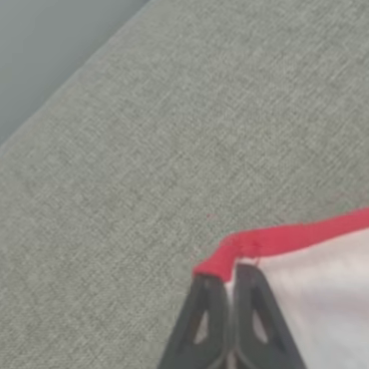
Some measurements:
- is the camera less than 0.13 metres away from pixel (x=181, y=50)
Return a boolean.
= false
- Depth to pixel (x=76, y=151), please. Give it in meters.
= 0.176
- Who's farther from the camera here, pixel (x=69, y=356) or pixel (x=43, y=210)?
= pixel (x=43, y=210)
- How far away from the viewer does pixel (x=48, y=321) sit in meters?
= 0.147
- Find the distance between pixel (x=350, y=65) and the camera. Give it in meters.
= 0.145
